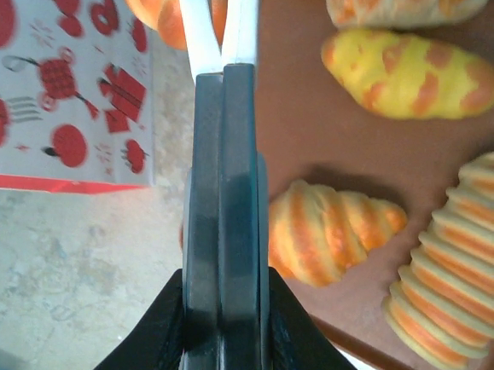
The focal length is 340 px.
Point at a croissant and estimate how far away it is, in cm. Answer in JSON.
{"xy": [324, 230], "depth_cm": 24.1}
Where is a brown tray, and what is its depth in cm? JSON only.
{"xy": [316, 136], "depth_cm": 29.4}
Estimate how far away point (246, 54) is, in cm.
8.8
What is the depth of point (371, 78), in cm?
24.3
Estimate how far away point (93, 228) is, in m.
0.425
